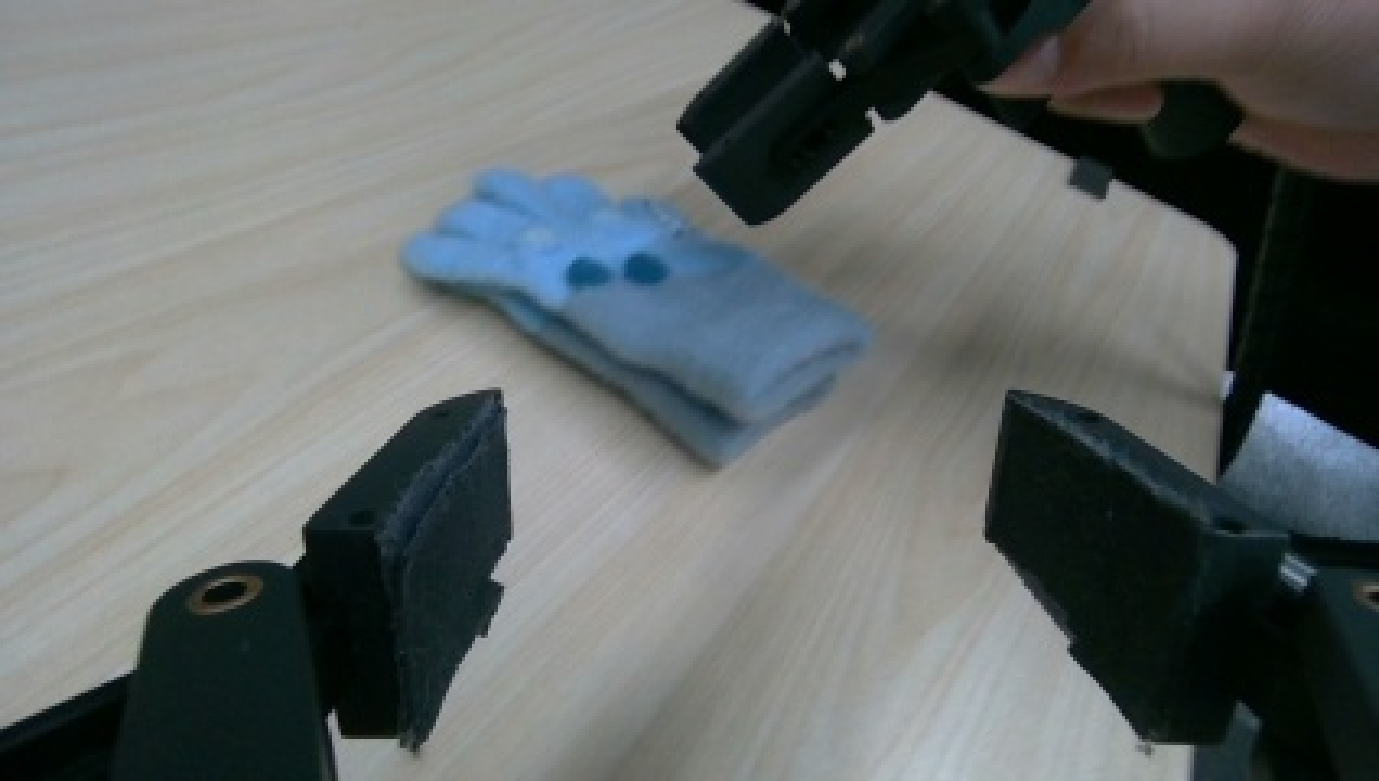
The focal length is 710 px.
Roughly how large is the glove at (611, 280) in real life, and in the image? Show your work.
True size ≈ 13.3 cm
Edge pixels: (474, 193), (809, 406)
Apparent size = sqrt((809 - 474)^2 + (406 - 193)^2) = 397 px
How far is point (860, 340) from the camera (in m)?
0.209
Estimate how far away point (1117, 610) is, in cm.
7.5
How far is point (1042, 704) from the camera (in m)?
0.165
